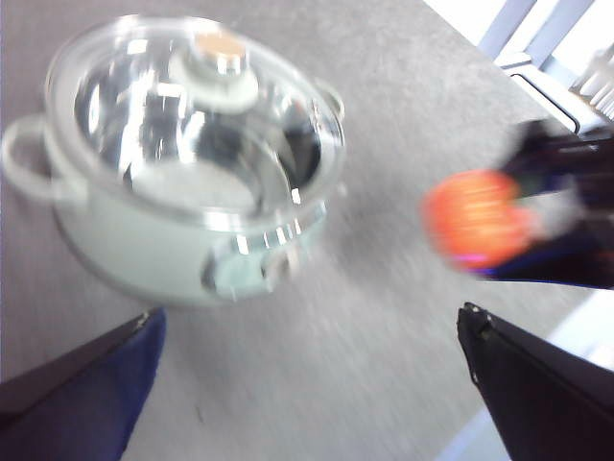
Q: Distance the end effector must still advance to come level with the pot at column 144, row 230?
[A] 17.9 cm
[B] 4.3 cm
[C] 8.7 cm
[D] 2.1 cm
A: [A]
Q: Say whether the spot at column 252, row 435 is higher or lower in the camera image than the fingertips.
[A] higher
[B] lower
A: [B]
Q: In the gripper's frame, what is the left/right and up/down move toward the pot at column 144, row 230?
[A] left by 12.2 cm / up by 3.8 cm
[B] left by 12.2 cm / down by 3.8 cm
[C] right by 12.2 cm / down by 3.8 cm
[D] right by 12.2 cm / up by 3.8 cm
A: [B]
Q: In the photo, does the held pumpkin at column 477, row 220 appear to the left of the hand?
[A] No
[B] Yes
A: [A]
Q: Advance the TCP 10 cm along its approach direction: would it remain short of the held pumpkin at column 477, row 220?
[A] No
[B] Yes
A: [B]
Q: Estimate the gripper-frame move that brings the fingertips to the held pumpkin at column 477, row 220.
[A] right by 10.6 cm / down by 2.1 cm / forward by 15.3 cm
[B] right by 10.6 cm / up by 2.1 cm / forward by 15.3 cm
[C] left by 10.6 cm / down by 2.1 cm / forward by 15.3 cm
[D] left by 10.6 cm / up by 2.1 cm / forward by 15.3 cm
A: [A]
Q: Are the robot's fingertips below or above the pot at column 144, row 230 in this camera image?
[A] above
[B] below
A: [B]
